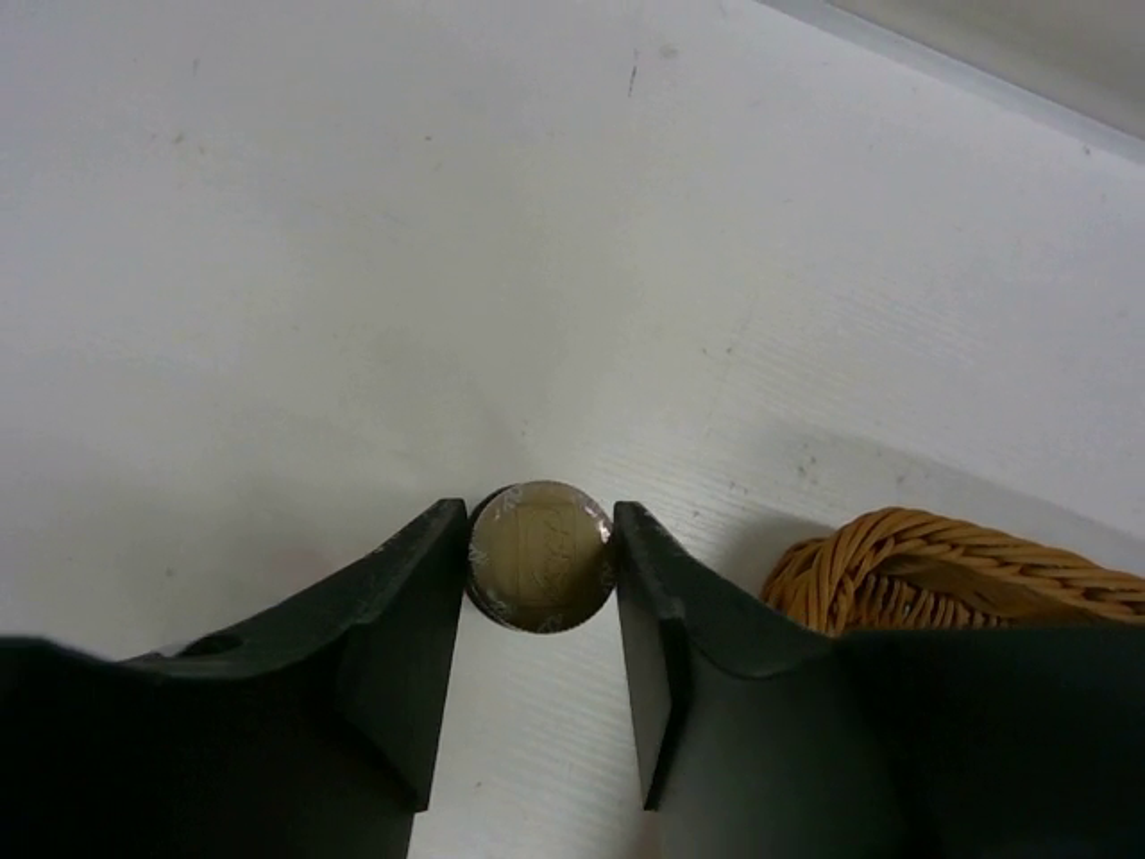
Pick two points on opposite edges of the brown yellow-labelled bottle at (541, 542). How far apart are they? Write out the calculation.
Actual span ≈ 2.8 cm
Edge pixels: (541, 480), (541, 632)
Span in the image = 632 - 480 = 152 px
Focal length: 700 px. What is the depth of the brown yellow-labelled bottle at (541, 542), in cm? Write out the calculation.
Distance = focal length · actual span / span in the image = 700 · 2.8 / 152 = 12.9 cm
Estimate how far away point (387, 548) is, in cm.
11.1
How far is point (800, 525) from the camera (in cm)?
29.1
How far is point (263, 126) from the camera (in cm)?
29.5
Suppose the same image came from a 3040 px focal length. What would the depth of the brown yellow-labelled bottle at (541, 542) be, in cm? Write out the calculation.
Distance = focal length · actual span / span in the image = 3040 · 2.8 / 152 = 56.0 cm
